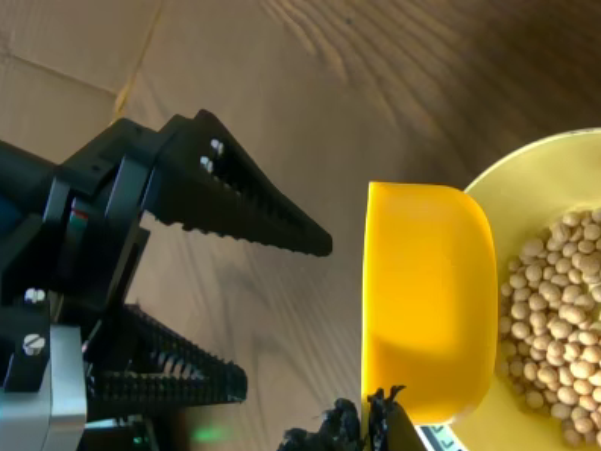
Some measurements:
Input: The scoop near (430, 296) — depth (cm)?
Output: 11.3 cm.
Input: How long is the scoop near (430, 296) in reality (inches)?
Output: 2.3 in.
